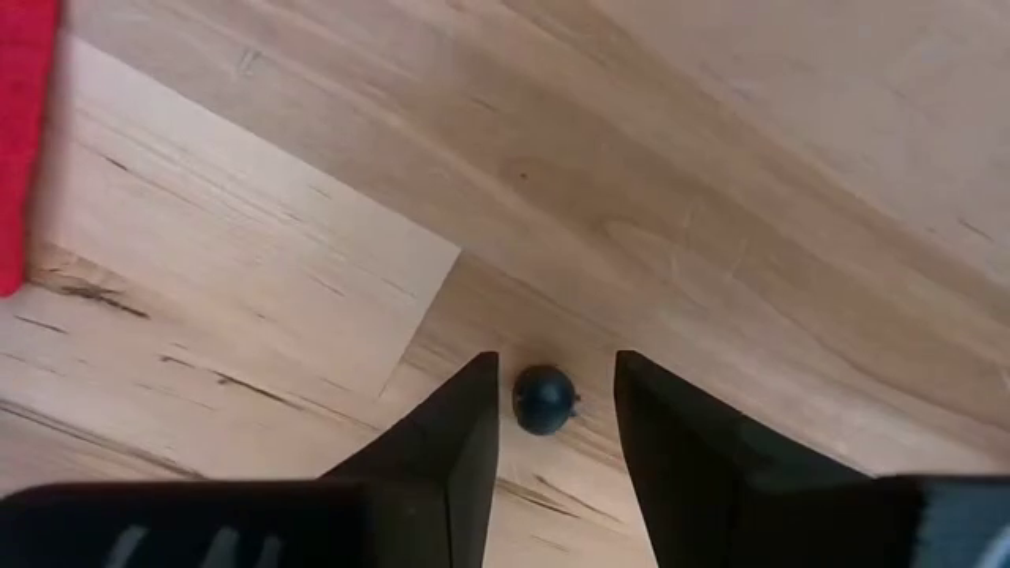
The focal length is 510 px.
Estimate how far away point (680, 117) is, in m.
0.099
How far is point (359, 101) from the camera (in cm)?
9.9
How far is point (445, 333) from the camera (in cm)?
11.8
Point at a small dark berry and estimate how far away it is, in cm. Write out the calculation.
Location: (545, 401)
Opposite edges: (546, 365), (546, 434)
Span in the image = 434 - 365 = 69 px
Physical span ≈ 1.6 cm
Distance = focal length * physical span / span in the image = 510 * 1.6 / 69 = 11.8 cm
